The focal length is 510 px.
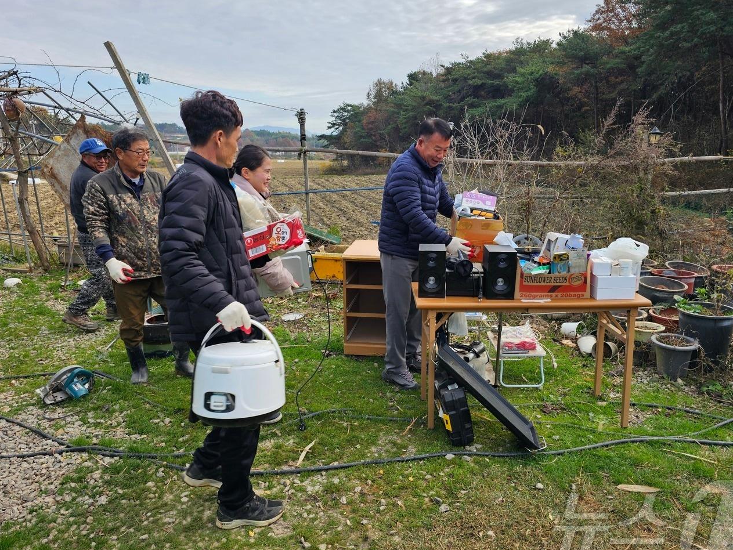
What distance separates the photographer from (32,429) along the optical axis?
336 cm

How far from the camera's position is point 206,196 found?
6.48 feet

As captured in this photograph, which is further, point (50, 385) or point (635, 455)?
point (50, 385)

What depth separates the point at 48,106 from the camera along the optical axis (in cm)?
705

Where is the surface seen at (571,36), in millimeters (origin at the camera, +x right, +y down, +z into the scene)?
(7889, -9174, 19369)

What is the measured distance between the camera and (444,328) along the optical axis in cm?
340

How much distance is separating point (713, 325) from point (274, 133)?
6953 mm

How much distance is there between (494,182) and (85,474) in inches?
208

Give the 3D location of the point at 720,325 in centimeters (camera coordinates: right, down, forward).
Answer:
(270, 39, 385)

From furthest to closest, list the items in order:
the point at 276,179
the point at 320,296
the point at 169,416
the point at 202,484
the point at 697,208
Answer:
the point at 276,179
the point at 697,208
the point at 320,296
the point at 169,416
the point at 202,484

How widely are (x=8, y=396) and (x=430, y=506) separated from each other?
10.7 ft

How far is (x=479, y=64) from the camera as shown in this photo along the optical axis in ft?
78.8

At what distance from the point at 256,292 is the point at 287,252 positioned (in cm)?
80

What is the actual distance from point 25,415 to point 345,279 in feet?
8.09

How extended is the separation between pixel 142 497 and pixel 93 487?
0.32 metres

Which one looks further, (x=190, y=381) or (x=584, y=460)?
(x=190, y=381)

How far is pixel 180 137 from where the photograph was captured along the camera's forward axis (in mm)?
6571

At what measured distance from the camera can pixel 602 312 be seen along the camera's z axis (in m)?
3.24

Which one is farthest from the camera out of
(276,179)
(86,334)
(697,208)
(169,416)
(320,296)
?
(276,179)

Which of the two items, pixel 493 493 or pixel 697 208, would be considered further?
pixel 697 208

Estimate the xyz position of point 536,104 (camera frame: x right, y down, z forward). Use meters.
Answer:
(7.03, -7.04, 20.88)

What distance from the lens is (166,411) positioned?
3531 mm

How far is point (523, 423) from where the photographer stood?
9.77 feet
